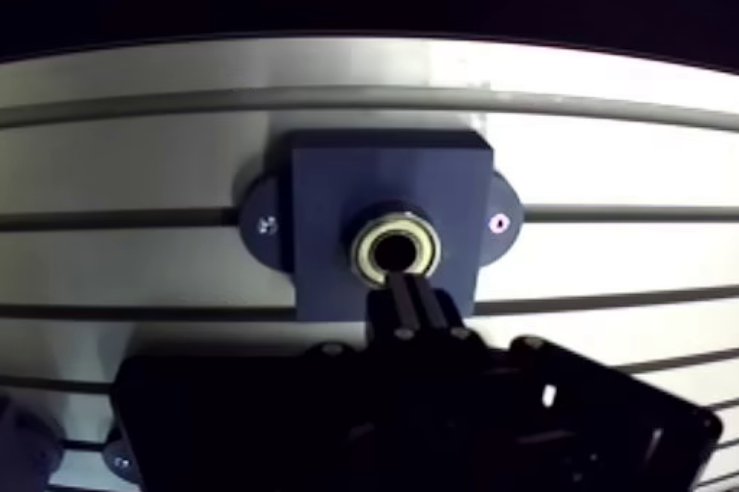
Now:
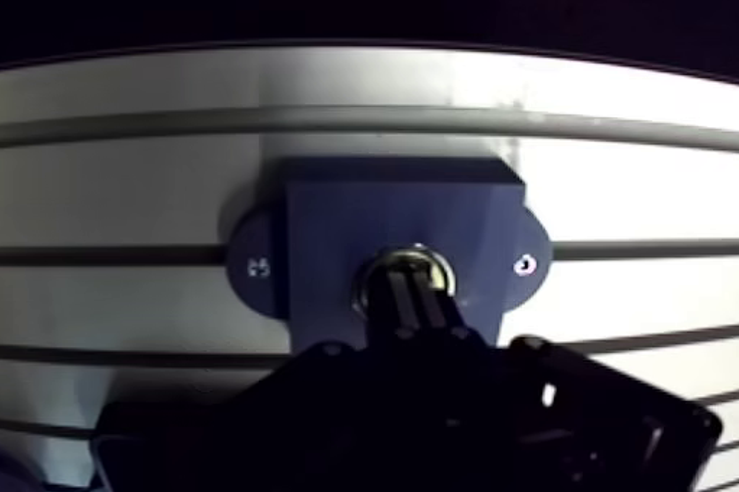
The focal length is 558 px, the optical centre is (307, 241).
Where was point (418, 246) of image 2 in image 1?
[405, 208]
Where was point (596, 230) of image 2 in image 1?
[563, 196]
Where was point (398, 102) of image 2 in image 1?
[384, 82]
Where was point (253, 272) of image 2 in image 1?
[263, 230]
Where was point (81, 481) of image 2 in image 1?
[99, 436]
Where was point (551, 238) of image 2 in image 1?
[521, 200]
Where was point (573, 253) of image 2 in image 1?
[543, 216]
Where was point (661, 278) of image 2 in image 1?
[627, 241]
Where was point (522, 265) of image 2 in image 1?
[497, 223]
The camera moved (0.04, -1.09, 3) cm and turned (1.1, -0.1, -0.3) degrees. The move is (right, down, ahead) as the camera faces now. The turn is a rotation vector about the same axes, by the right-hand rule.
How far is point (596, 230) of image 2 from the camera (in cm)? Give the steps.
In image 1: (563, 196)
Lens distortion: too large to triangulate
Estimated depth ≈ 19.6 cm
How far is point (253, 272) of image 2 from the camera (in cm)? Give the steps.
In image 1: (263, 230)
Lens distortion: small
Corrected for the turn = (263, 230) rotated by (-1.1, 0.1, 0.3) degrees = (264, 240)
Disparity in y = 240 - 272 = -32 px
Pixels from centre = 240 - 241 = -1 px
Depth = (focal length * move down - pixels from centre * move ahead) / disparity = (558 * (-1.09) - (-1) * 3) / (-32) = (-608.22 - (-3)) / (-32) = -605.22 / (-32) = 18.9 cm
